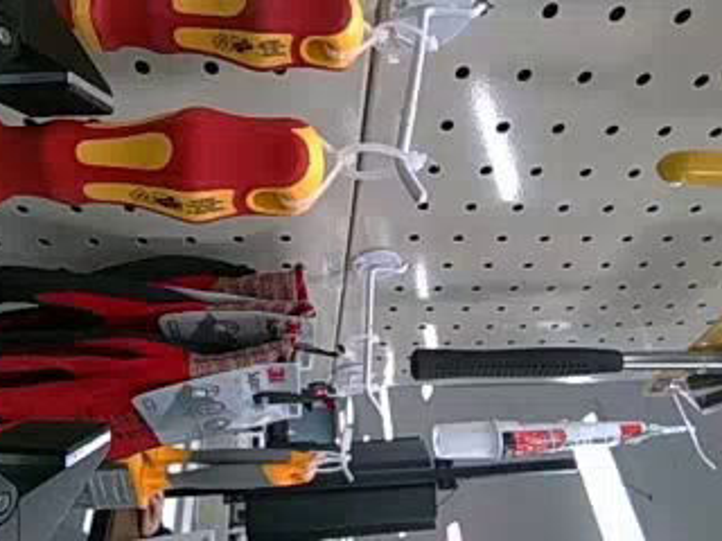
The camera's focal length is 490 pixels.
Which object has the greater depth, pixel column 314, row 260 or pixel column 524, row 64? pixel column 314, row 260
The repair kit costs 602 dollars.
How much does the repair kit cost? 602 dollars
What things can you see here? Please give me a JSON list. ["red-and-yellow tool handles", "red and black gloves", "white hooks", "pegboard with holes", "black-handled tool", "white tube with a nozzle", "orange-and-grey handled tool", "black gripper fingers"]
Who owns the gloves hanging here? The photo can't tell me that.
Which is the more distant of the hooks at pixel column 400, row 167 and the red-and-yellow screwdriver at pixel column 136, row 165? the hooks
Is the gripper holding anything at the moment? No, it doesn't appear to be.
